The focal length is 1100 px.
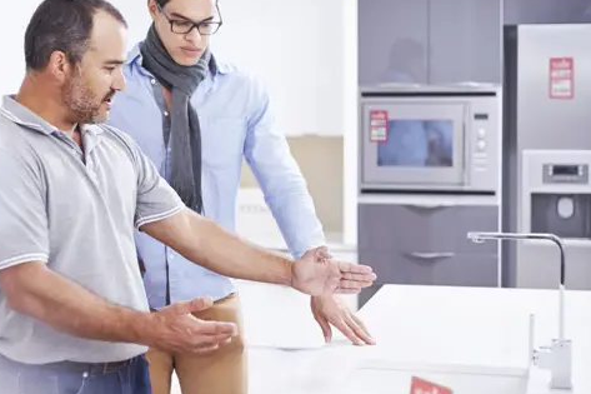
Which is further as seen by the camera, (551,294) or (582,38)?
(582,38)

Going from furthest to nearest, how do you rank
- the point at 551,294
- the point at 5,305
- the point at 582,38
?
the point at 582,38, the point at 551,294, the point at 5,305

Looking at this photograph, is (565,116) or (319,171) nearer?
(565,116)

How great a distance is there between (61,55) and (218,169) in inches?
24.8

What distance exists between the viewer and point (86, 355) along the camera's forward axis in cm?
207

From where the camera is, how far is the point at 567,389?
78.5 inches

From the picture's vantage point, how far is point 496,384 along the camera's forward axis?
2125 millimetres

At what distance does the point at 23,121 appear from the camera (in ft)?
6.71

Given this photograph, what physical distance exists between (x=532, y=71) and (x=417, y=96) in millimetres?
464

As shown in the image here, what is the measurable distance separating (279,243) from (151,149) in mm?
2112

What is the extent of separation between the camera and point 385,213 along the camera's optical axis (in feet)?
14.8

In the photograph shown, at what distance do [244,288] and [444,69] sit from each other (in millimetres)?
1193

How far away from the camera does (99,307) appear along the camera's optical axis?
1.93 m

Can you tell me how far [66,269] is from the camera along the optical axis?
209 cm

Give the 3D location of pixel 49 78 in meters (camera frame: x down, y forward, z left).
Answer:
(-0.23, 2.14, 0.49)

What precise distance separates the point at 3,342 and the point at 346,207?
260 cm

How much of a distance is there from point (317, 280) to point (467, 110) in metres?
2.21

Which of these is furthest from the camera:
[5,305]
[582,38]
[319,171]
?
[319,171]

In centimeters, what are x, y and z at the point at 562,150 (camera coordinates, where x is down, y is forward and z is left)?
(-18, 431, -104)

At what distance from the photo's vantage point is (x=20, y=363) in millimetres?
2046

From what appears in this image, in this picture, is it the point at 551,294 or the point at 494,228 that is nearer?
the point at 551,294

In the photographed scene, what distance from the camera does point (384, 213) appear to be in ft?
14.8

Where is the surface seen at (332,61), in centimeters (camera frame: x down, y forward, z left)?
(-57, 462, -16)
